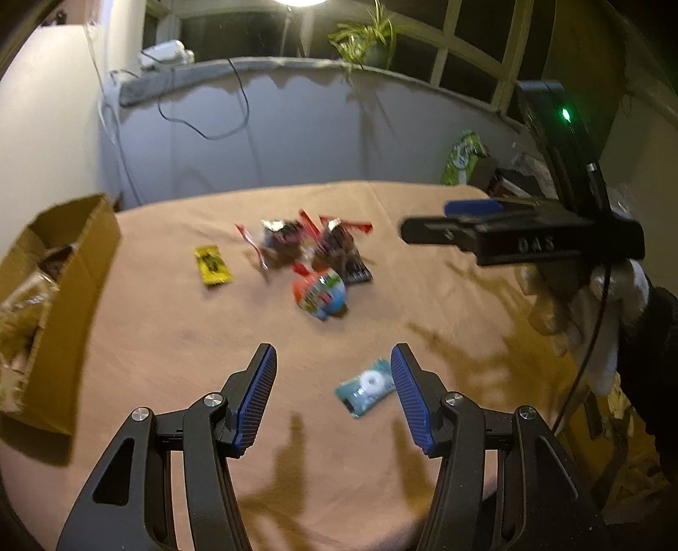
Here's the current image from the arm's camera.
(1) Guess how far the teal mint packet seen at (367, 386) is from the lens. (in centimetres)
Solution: 16.9 centimetres
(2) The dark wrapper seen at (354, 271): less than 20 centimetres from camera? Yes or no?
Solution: no
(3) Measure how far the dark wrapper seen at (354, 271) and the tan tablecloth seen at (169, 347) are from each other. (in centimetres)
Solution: 17.5 centimetres
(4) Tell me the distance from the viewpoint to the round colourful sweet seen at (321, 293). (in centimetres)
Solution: 20.8 centimetres
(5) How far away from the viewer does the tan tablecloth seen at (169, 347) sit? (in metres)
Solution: 0.168 metres
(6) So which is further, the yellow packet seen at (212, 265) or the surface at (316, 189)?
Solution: the surface at (316, 189)
